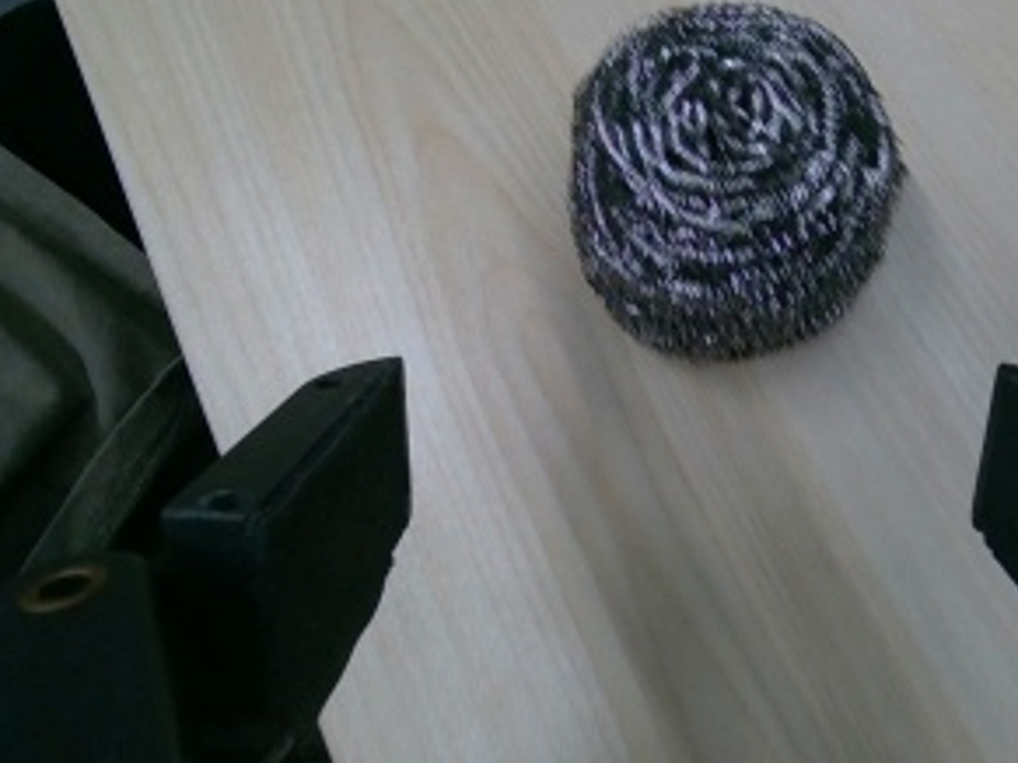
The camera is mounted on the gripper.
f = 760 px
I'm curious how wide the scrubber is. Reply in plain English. The scrubber has a width of 5 centimeters.
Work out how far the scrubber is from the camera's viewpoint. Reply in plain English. From the viewpoint of this photo, the scrubber is 12 centimeters away.
